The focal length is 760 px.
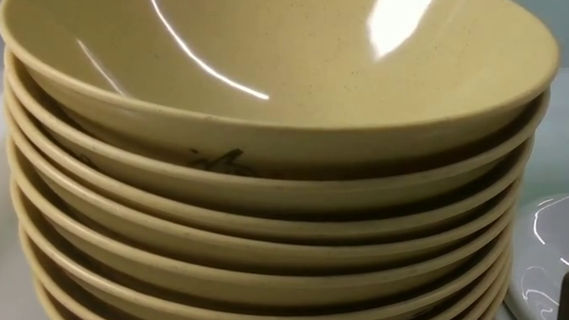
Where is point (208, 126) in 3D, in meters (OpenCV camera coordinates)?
(-0.022, -0.009, 0.217)

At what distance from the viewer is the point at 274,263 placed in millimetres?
239

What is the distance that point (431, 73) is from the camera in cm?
36.3

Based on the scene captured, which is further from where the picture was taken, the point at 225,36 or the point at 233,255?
the point at 225,36

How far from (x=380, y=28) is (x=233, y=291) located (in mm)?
195

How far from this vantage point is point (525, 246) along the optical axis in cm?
35.7

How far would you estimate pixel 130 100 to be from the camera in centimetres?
22.4

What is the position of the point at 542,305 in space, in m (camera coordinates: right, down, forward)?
(0.116, 0.066, 0.336)

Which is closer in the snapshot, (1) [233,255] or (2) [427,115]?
(1) [233,255]

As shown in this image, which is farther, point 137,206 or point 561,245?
point 561,245

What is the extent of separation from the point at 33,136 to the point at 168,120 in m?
0.066

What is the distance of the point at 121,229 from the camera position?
0.249 metres

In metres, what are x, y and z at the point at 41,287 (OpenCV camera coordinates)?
(-0.091, 0.048, 0.294)

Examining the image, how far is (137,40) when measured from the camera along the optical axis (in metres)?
0.374

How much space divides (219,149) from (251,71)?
0.604 ft

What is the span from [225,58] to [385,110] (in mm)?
91

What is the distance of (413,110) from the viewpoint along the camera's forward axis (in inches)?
14.26

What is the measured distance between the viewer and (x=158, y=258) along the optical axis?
244 millimetres

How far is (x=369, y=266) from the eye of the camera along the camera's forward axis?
253 mm

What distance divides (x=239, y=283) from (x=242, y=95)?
17.4 centimetres

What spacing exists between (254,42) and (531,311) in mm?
193
